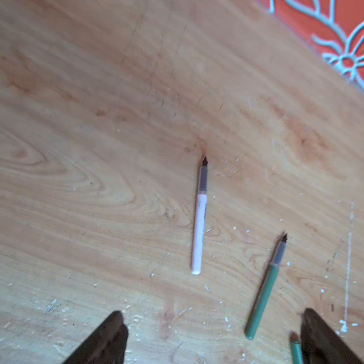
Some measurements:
Question: how far to the pink pen at (200, 223) from the fingertips
Say it as you would aloud.
Answer: Six inches

